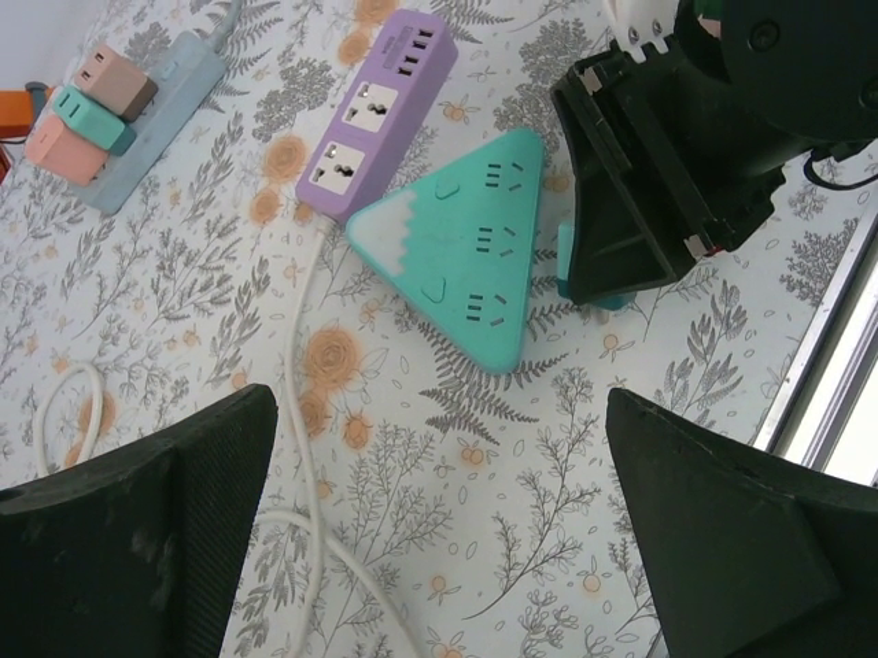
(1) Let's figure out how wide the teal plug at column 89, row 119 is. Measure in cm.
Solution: Just about 2.9 cm.
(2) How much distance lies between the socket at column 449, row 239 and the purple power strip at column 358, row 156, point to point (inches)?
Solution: That's roughly 3.9 in.
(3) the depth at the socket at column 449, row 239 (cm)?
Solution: I'd estimate 32.5 cm.
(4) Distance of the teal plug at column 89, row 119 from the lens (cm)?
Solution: Somewhere near 42.1 cm.
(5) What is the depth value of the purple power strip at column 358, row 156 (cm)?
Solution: The camera is 37.1 cm from the purple power strip at column 358, row 156.
